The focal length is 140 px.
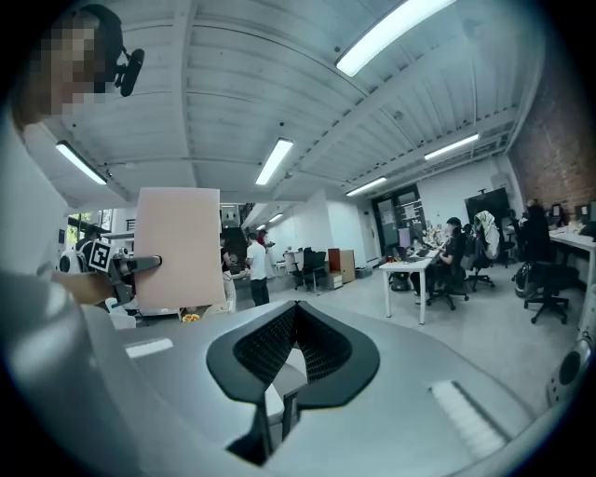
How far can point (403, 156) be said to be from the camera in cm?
259.5

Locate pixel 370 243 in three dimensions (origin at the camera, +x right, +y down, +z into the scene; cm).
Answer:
(253.1, 41.1, 464.3)

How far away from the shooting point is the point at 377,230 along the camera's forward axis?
480.8cm

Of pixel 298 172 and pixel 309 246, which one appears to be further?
pixel 309 246

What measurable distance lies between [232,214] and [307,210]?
10.937 feet

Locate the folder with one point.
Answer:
(178, 247)

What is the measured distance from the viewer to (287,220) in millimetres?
5559

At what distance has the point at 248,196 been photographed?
12.263 feet

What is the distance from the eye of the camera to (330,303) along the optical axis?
254.1cm

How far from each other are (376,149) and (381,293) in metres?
2.936

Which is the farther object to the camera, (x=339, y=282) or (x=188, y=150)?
(x=339, y=282)

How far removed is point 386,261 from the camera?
72.25 inches

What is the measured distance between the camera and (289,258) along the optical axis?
491.7 cm

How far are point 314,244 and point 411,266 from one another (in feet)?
10.236

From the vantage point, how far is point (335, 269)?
3627 mm

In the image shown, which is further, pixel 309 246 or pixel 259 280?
pixel 309 246

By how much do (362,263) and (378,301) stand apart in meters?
2.189

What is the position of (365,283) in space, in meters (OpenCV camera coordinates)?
(1.684, 1.299, 3.223)
